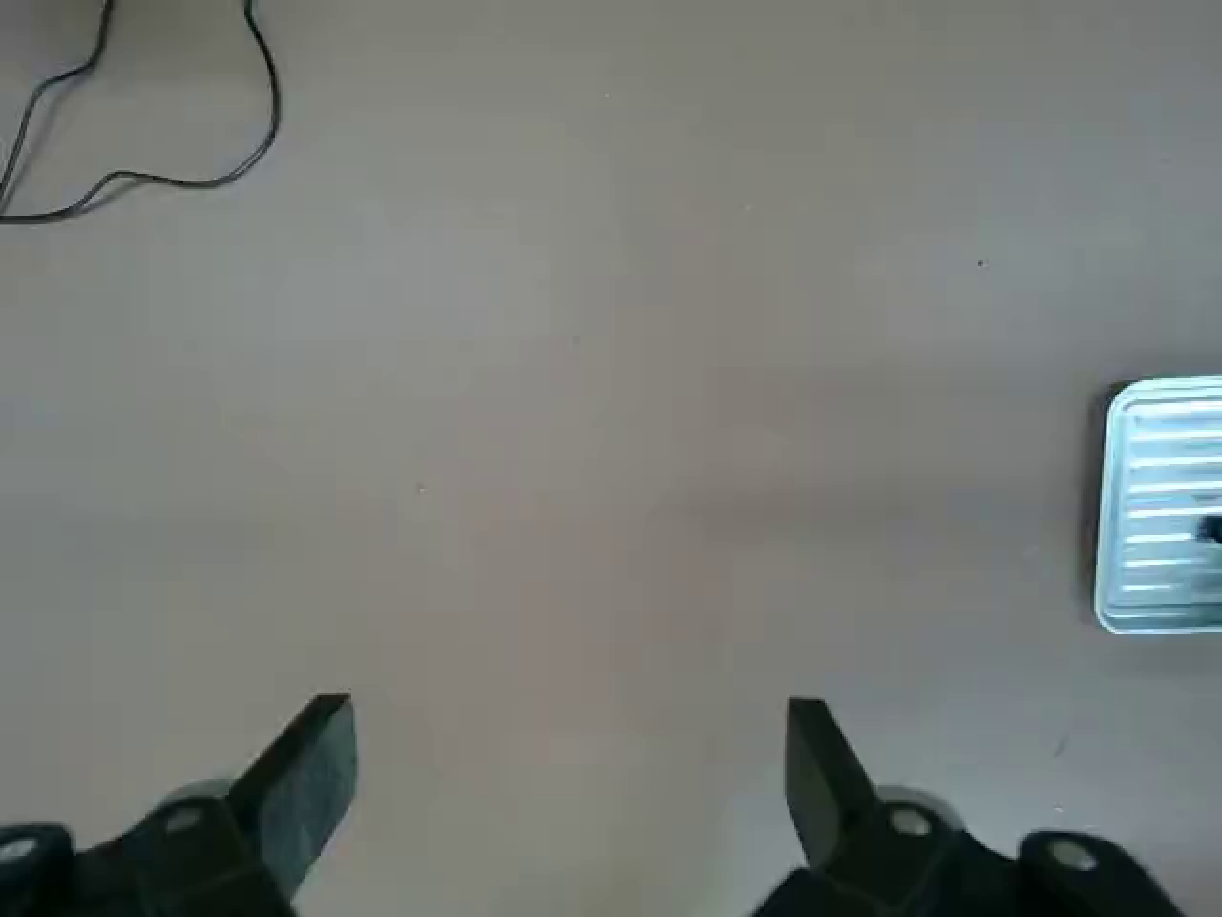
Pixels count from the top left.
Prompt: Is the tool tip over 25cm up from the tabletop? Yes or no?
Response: yes

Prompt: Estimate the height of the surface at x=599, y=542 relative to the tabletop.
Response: 0.0cm

